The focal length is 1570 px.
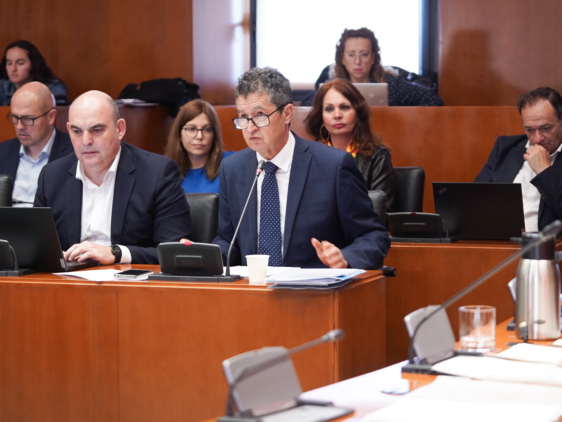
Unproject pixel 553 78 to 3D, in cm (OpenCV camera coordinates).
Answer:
(199, -96, 1142)

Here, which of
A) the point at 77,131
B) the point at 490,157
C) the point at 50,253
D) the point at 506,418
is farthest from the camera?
the point at 490,157

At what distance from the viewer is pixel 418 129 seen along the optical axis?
29.3 feet

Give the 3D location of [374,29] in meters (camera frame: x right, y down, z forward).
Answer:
(0.74, -1.45, 12.47)

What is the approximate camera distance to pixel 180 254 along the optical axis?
14.6 ft

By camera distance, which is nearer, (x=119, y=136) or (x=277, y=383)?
(x=277, y=383)

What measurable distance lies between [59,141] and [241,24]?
4.75m

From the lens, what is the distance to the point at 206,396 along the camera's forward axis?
4.13m

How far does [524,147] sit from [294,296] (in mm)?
3731

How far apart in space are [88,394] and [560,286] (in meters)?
1.31

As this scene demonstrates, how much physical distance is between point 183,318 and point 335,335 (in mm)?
1947

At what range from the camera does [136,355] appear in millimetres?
4257

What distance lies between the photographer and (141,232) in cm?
589

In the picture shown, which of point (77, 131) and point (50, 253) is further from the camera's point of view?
point (77, 131)

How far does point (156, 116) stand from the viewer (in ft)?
32.9

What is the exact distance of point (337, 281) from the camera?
4004 millimetres

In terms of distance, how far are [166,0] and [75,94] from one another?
116 centimetres

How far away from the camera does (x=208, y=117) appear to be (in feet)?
27.0

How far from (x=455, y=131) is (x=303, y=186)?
12.1ft

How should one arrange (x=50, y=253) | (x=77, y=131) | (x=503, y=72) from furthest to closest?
(x=503, y=72) > (x=77, y=131) > (x=50, y=253)

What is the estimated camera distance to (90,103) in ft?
19.3

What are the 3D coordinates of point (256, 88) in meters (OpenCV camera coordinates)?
(-0.08, -0.42, 5.34)

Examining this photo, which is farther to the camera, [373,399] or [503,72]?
[503,72]
